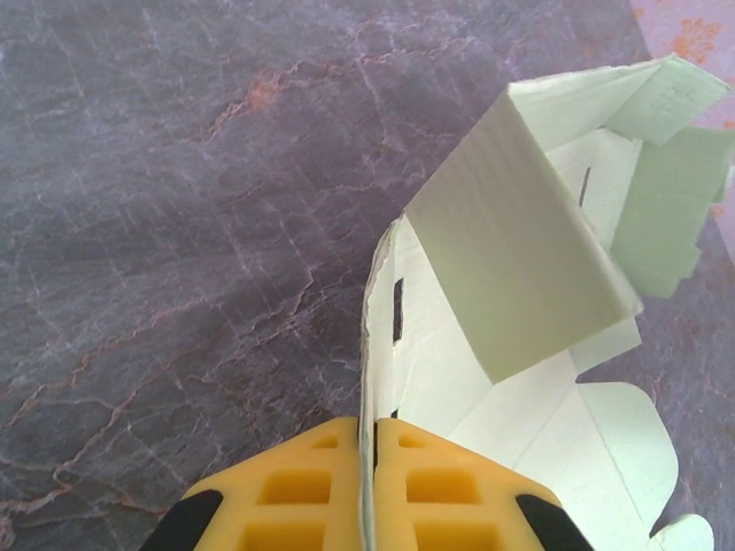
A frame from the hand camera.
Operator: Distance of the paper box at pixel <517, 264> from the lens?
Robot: ~9.0 cm
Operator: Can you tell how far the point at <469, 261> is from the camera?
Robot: ~9.9 cm
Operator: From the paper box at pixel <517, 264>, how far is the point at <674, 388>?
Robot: ~32.6 cm
